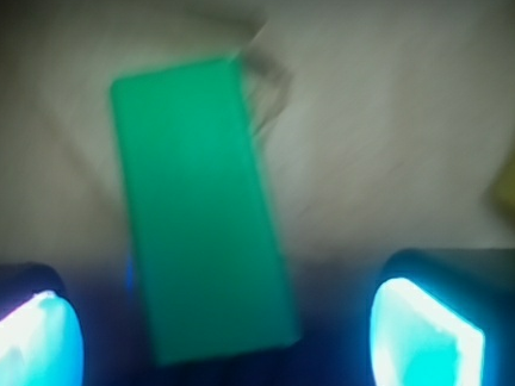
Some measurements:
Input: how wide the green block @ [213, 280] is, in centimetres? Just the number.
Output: 2.8
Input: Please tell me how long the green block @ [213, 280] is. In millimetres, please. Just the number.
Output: 59
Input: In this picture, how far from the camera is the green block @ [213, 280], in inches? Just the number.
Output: 3.1
